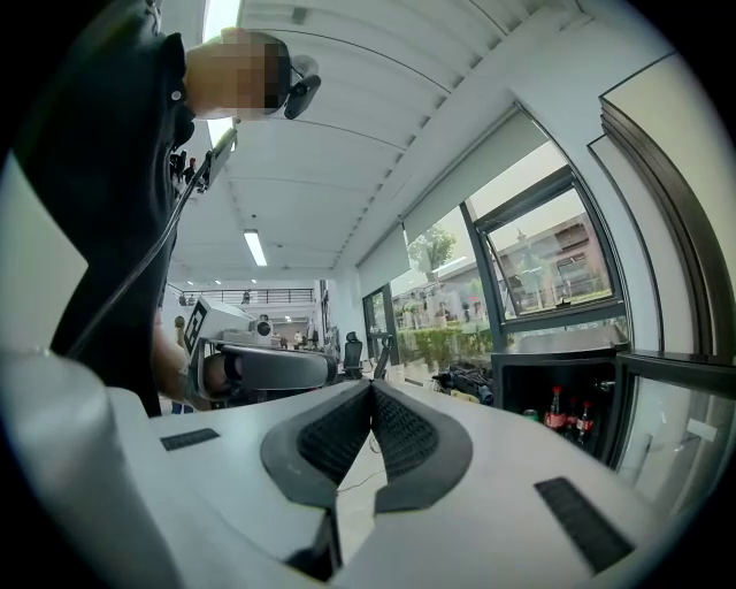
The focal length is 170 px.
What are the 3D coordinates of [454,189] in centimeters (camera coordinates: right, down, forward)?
(77.0, -96.6, 137.1)

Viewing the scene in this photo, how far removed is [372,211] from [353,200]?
28.8 cm

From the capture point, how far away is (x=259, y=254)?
8.128 ft

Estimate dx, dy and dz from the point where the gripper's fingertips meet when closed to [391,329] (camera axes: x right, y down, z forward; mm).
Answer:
(314, 484, 2471)

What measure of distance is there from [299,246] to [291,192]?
4.408ft

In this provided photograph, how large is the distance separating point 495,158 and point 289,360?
1731mm

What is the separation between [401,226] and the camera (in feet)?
7.069

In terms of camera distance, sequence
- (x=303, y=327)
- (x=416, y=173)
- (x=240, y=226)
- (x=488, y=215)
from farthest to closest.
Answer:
1. (x=303, y=327)
2. (x=240, y=226)
3. (x=416, y=173)
4. (x=488, y=215)

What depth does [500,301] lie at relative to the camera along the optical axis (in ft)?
3.723

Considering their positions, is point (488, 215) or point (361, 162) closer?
point (488, 215)

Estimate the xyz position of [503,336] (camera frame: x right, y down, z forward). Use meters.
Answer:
(0.988, 0.319, 1.103)

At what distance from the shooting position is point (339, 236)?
2981 mm

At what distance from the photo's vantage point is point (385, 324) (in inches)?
108.27

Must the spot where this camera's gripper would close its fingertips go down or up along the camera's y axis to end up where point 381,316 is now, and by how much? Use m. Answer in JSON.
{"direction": "down", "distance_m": 0.332}

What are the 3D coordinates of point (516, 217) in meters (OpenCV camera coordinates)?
(1.091, -0.570, 1.015)

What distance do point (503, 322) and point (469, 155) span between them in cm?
143.4

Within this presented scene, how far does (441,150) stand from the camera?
3.986 feet

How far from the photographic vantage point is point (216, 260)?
2.806 meters

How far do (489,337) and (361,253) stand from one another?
236.7 centimetres

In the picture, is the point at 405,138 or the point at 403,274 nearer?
the point at 405,138

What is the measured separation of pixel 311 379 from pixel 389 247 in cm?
245.7

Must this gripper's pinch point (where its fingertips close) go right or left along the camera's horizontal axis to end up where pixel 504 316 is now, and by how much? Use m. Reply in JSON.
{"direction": "right", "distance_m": 1.004}

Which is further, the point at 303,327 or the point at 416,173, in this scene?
the point at 303,327

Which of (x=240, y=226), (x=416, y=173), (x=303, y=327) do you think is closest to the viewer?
(x=416, y=173)

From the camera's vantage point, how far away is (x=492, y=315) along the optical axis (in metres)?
1.152

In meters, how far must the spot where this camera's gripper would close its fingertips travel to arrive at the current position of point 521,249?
1.490

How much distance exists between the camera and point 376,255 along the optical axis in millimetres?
2786
